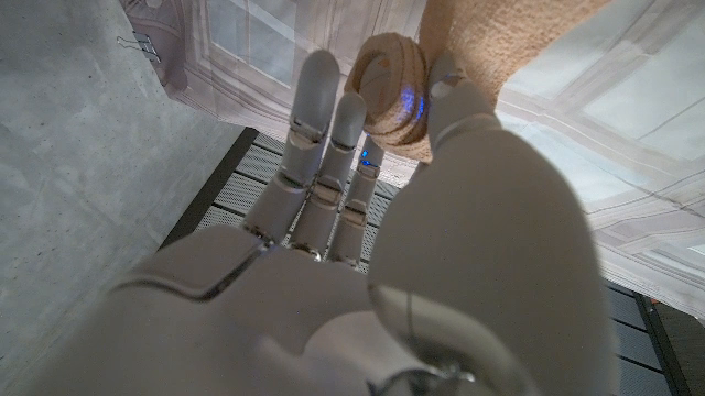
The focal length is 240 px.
Can you tell me whether pixel (x=588, y=70) or pixel (x=229, y=180) is closer to the camera?
(a) pixel (x=588, y=70)
(b) pixel (x=229, y=180)
Answer: (a) pixel (x=588, y=70)
How far apart, point to point, are pixel (x=229, y=180) and pixel (x=596, y=232)?
(a) 1336 mm
(b) 2418 mm
Answer: (a) 1336 mm
Which is further into the scene, pixel (x=203, y=173) or pixel (x=596, y=232)?
(a) pixel (x=203, y=173)
(b) pixel (x=596, y=232)
Answer: (a) pixel (x=203, y=173)
Given pixel (x=604, y=257) and pixel (x=234, y=201), return the one farther from the camera.
(a) pixel (x=604, y=257)
(b) pixel (x=234, y=201)
Answer: (b) pixel (x=234, y=201)
Guess how far pixel (x=264, y=110) is from the lens.
(a) 742 mm
(b) 293 mm
(c) 466 mm
(d) 1182 mm
Answer: (c) 466 mm
what is distance between pixel (x=234, y=201) and pixel (x=203, y=173)
(a) 177 mm
(b) 380 mm
Answer: (a) 177 mm
